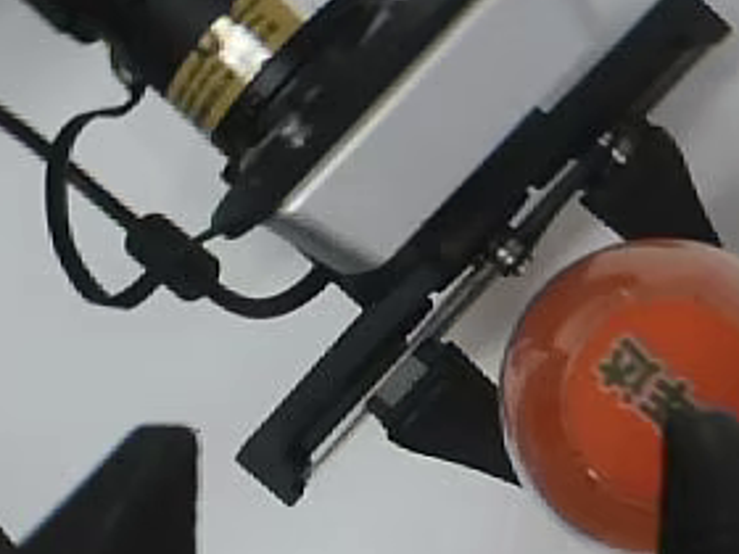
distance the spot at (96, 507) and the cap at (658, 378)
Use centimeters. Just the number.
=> 10.1
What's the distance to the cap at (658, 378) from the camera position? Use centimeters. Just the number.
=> 18.0
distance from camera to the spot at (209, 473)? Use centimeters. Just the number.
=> 44.3
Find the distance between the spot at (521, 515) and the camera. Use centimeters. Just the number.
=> 41.9
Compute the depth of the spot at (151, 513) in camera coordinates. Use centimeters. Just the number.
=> 10.1
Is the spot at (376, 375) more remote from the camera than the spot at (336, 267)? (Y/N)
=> Y
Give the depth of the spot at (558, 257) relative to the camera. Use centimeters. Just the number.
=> 41.9
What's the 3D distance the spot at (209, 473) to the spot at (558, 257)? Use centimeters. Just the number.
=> 13.8
